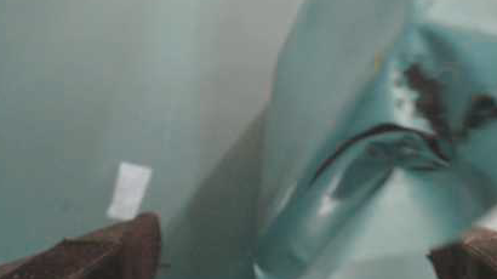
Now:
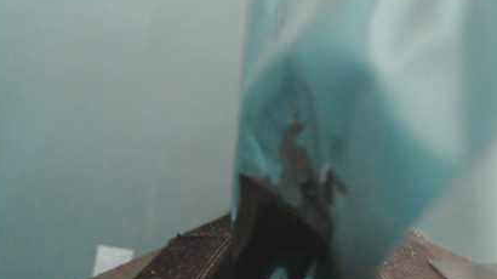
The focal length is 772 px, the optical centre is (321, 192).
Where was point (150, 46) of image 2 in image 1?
[202, 29]
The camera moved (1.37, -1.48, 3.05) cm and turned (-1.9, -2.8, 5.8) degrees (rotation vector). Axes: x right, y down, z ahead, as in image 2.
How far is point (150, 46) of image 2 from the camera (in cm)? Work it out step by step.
Match in image 1: (202, 29)
Lens distortion: small
With the camera's turn undone = (202, 29) rotated by (1.9, 2.8, -5.8) degrees = (222, 14)
Parallax in x = 222 − 150 = 72 px
Pixels from centre = 222 − 321 = -99 px
Depth = (focal length × move right − pixels from centre × move ahead) ÷ parallax = (772 × 1.37 − (-99) × 3.05) ÷ 72 = (1057.64 − (-301.95)) ÷ 72 = 1359.59 ÷ 72 = 18.9 cm
